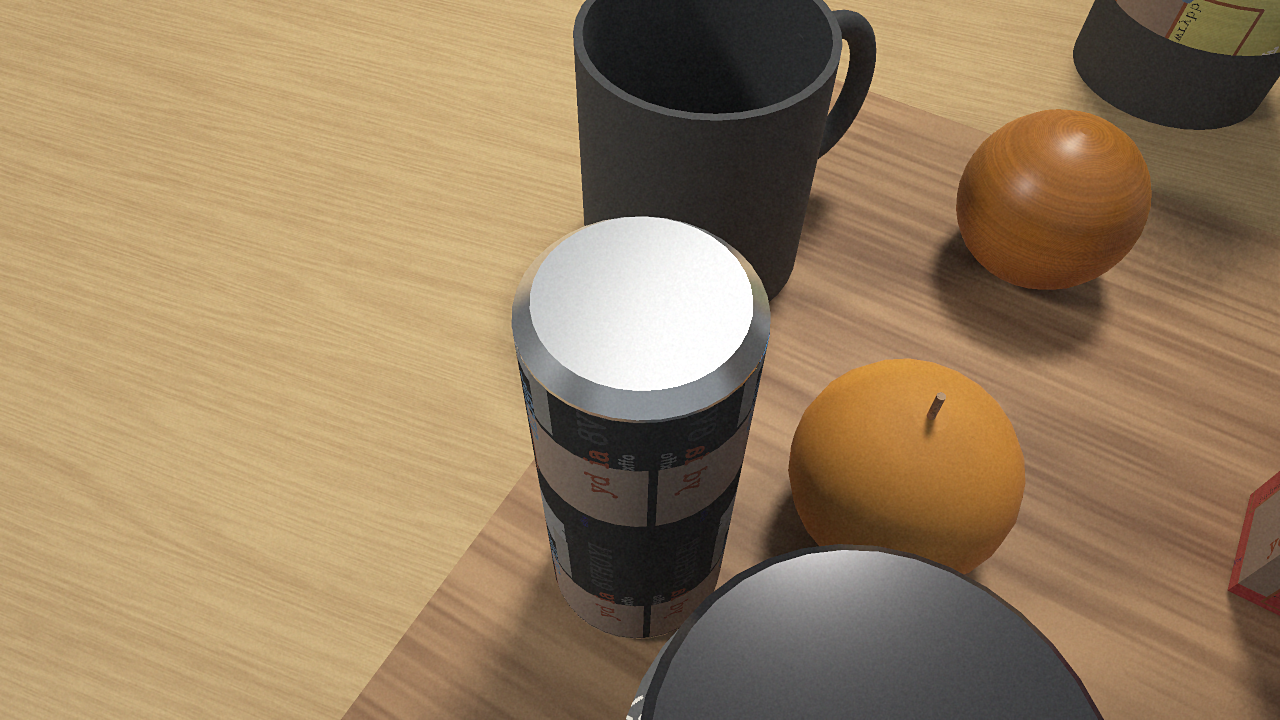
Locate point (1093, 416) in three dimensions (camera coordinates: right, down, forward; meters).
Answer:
(0.163, 0.020, 0.325)

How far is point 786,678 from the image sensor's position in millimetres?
147

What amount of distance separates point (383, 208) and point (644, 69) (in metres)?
0.126

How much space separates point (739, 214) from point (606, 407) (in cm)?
14.7

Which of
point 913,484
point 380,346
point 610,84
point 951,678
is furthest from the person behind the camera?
point 380,346

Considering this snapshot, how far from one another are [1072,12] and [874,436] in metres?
0.337

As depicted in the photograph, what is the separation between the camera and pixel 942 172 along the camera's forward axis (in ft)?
1.303

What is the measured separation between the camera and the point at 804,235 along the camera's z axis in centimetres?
37.5

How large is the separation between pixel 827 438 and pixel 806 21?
14.7 cm

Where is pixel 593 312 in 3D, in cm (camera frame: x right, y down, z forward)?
(-0.9, -0.9, 18.0)

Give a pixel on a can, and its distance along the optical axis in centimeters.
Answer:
[639, 411], 17.0 centimeters

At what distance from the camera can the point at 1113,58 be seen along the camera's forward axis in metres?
0.414

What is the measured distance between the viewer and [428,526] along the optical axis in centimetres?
29.8

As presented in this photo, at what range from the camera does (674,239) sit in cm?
19.1

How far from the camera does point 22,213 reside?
1.242 ft

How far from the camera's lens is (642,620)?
0.259 m

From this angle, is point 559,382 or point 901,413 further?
point 901,413

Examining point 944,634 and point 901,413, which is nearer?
point 944,634
